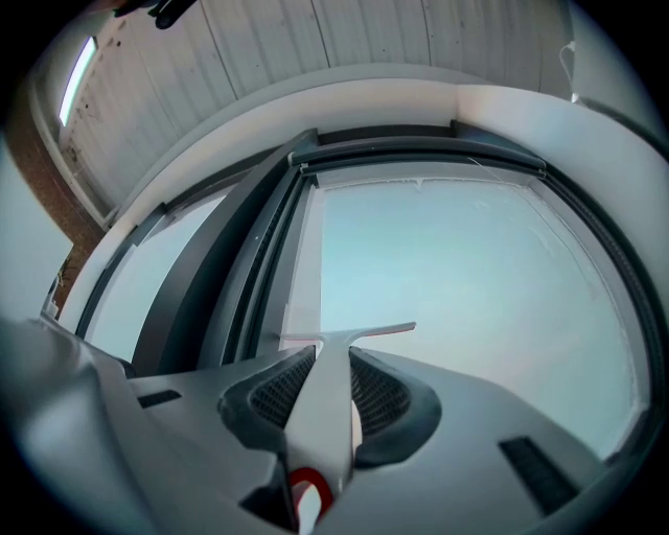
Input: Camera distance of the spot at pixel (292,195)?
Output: approx. 28.8 cm
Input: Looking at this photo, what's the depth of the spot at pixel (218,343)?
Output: approx. 11.4 cm
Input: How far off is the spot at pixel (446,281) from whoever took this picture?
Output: approx. 19.8 cm
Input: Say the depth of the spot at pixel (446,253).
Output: approx. 22.4 cm
